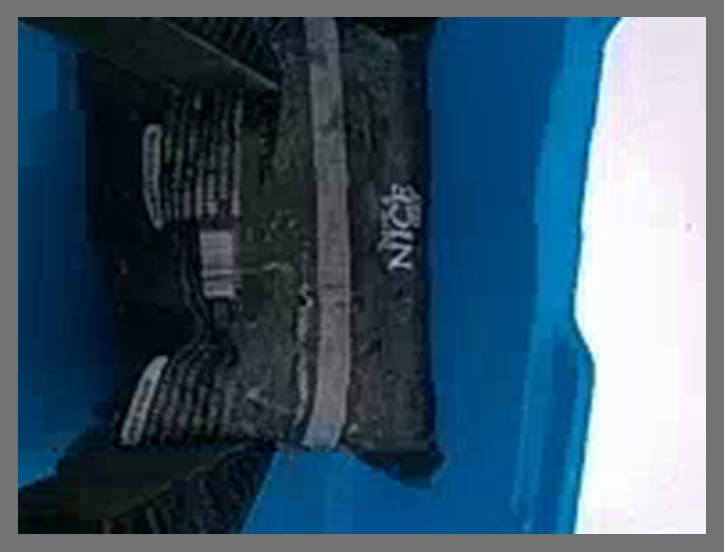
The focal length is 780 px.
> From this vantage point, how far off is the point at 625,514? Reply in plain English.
Close to 295 millimeters.
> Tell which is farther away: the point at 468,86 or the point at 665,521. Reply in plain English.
I'd go with the point at 665,521.
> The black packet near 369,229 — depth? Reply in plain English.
201 millimeters, roughly.
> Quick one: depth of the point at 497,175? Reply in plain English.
Close to 194 millimeters.
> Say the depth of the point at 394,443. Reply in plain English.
203 millimeters, roughly.
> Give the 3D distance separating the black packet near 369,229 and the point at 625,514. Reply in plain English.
Straight line: 175 millimeters.
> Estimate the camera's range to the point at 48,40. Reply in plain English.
The camera is 195 millimeters from the point at 48,40.
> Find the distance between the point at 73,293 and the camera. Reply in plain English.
The point at 73,293 sits about 203 millimeters away.
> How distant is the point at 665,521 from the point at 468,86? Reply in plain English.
I'd say 208 millimeters.
